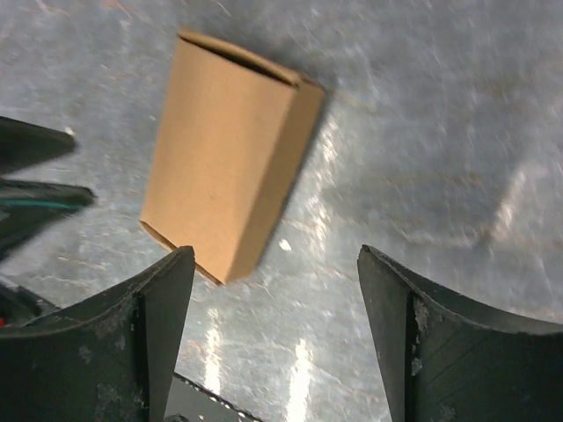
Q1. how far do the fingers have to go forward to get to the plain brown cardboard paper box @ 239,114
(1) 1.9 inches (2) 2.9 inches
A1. (2) 2.9 inches

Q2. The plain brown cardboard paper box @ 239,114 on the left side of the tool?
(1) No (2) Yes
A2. (2) Yes

